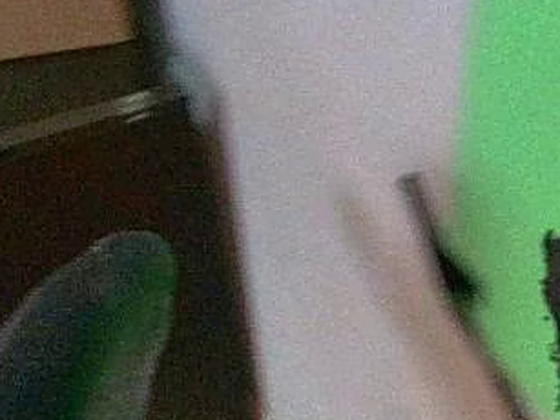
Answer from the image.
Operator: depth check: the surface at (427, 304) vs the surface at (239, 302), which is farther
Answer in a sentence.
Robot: Checking the surface at (427, 304) against the surface at (239, 302), the farther from the camera turns out to be the surface at (239, 302).
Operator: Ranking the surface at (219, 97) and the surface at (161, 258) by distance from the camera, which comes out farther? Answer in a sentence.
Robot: Between the surface at (219, 97) and the surface at (161, 258), the more distant from the lens is the surface at (219, 97).
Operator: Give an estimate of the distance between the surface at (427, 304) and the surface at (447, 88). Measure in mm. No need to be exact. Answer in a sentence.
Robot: From the surface at (427, 304) to the surface at (447, 88) it is 128 mm.
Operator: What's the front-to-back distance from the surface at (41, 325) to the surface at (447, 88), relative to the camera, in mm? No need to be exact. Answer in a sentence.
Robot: The extra depth of the surface at (447, 88) over the surface at (41, 325) is 202 mm.
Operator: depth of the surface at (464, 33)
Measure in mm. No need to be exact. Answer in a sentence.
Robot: Measured from the camera, the surface at (464, 33) is 253 mm away.
